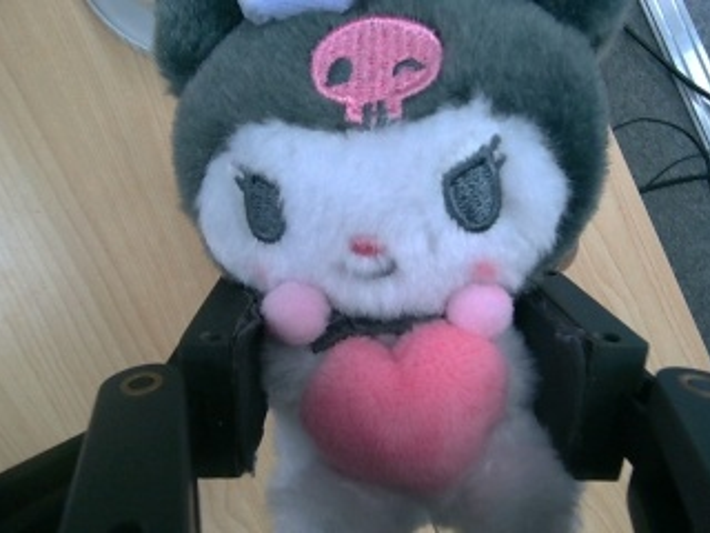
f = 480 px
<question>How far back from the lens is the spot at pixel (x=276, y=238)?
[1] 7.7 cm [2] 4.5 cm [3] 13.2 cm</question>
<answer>[1]</answer>
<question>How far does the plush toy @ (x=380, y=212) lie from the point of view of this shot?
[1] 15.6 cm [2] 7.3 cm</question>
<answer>[2]</answer>
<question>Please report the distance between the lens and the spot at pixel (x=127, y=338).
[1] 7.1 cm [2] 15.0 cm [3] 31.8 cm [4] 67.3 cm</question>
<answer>[3]</answer>
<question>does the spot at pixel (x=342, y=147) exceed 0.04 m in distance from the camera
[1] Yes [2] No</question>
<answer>[1]</answer>
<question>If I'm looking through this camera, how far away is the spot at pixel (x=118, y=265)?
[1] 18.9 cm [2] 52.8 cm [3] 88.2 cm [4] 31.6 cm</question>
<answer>[4]</answer>
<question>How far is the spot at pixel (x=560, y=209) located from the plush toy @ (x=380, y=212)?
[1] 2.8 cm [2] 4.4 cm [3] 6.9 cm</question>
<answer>[1]</answer>
